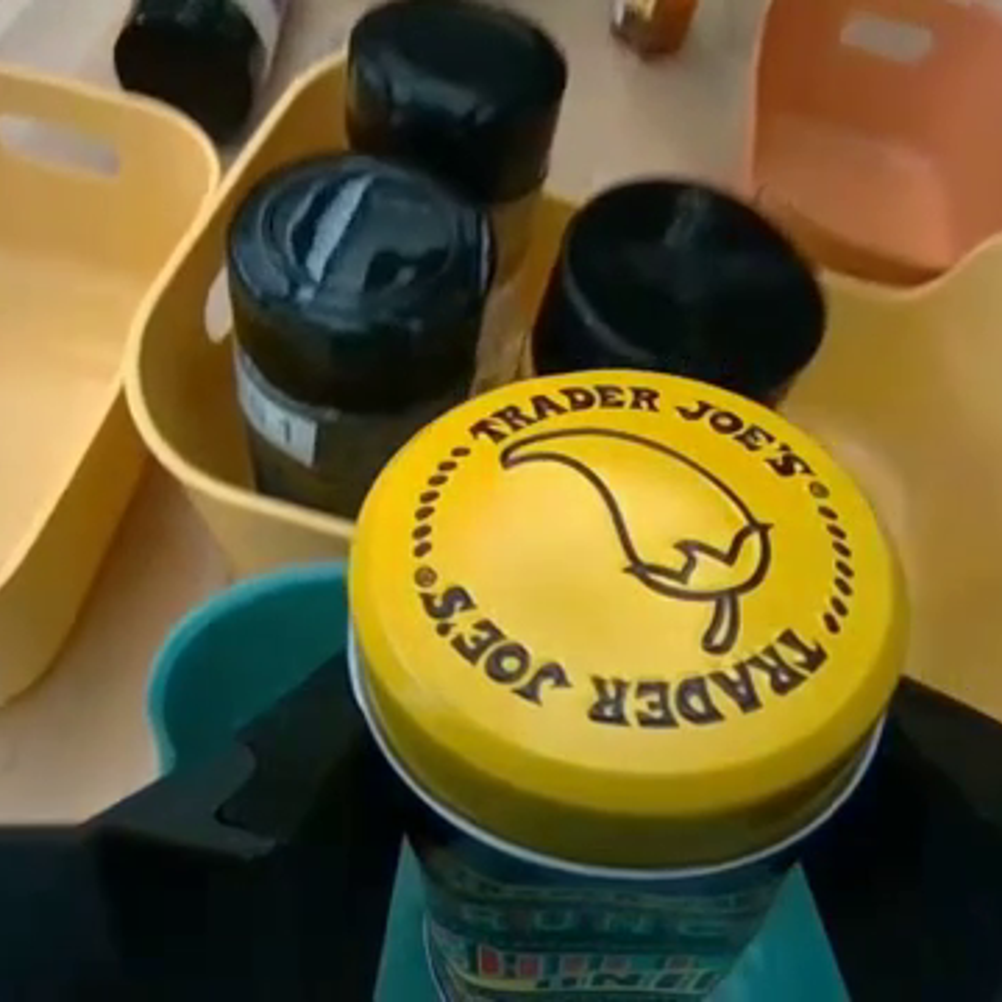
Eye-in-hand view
Input: If the arm is centered on the yellow cap seen at column 627, row 583 and needs to be centered on the dark labelled bottle seen at column 360, row 249, does it move right or left in the camera view?
[1] left
[2] right
Output: [1] left
Input: If the two objects were slid sideways until they lined up along the camera's line of sight, which would block the other from view, the yellow cap seen at column 627, row 583 or the dark labelled bottle seen at column 360, row 249?
[1] the yellow cap
[2] the dark labelled bottle
Output: [1] the yellow cap
Input: In the camera view, does sliding the dark labelled bottle seen at column 360, row 249 away from the yellow cap seen at column 627, row 583 mean moving it right or left?
[1] left
[2] right
Output: [1] left
Input: Suppose the yellow cap seen at column 627, row 583 and the dark labelled bottle seen at column 360, row 249 were shifted, keeping their distances from the camera, so it looked straight through both. Which would be at the back, the yellow cap seen at column 627, row 583 or the dark labelled bottle seen at column 360, row 249?
[1] the yellow cap
[2] the dark labelled bottle
Output: [2] the dark labelled bottle
